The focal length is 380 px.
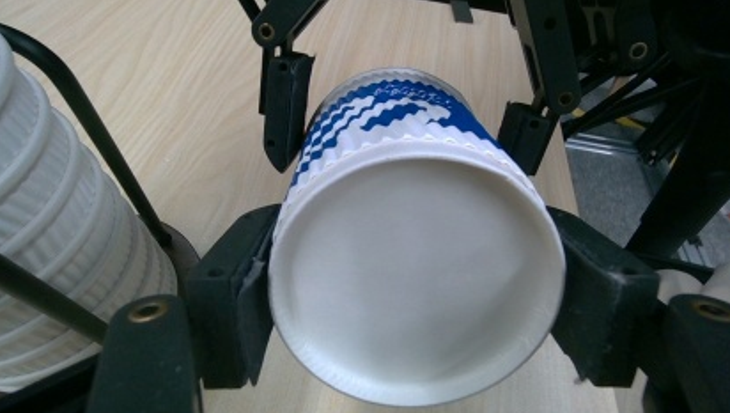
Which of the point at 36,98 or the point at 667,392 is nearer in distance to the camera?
the point at 667,392

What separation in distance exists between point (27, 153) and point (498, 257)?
11.6 cm

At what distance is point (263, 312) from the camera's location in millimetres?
81

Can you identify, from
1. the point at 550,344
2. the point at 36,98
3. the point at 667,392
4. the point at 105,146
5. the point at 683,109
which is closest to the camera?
the point at 667,392

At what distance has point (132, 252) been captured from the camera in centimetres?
14.6

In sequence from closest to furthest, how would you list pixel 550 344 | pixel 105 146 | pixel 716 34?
1. pixel 105 146
2. pixel 550 344
3. pixel 716 34

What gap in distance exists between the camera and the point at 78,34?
1.080 feet

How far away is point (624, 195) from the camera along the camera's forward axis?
1.15 meters

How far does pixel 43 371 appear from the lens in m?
0.13

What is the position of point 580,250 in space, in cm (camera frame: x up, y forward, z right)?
(-0.9, 7.7, 4.4)

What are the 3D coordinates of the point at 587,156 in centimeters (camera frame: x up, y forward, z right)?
(16.2, 123.8, 72.3)

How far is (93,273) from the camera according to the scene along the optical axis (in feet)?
0.41

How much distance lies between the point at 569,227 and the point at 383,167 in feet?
0.16

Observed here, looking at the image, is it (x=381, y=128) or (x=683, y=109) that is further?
(x=683, y=109)

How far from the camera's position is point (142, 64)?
0.31 meters

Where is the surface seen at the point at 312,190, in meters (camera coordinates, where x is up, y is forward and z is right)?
(0.003, 0.070, -0.010)

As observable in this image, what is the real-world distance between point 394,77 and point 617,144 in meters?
1.46

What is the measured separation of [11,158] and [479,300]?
0.12 metres

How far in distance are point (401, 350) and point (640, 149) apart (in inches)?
58.90

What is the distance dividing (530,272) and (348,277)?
37 mm

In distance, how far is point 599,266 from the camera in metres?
0.07

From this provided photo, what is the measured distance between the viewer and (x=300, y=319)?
8.2 cm

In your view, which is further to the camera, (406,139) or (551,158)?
(551,158)
